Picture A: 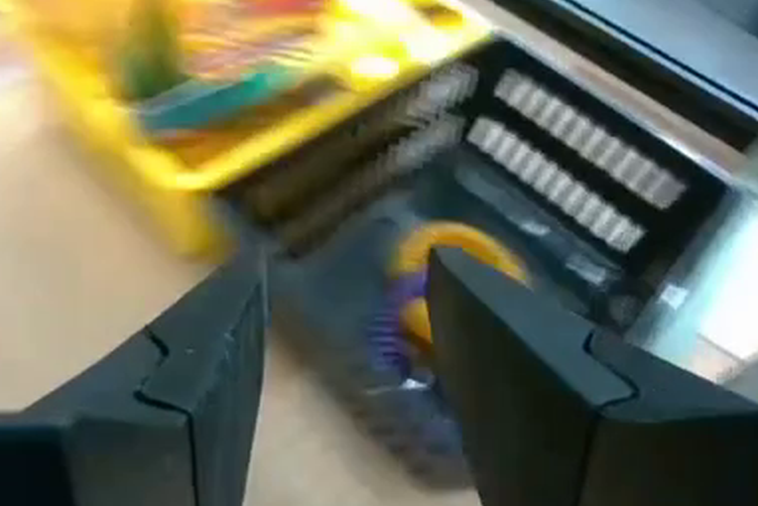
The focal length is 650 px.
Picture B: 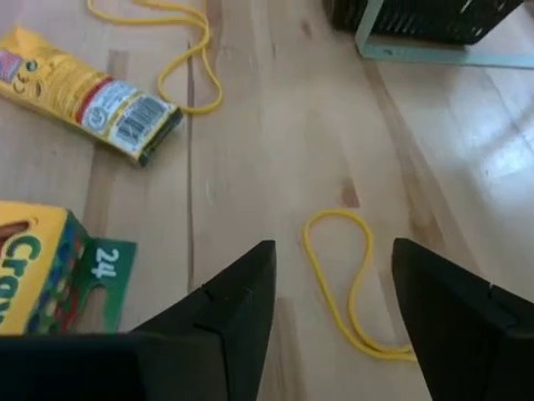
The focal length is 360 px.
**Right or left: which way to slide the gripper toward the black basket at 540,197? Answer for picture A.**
right

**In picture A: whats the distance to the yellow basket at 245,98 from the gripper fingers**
10.2 cm

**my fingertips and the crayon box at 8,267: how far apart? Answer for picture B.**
11.2 cm

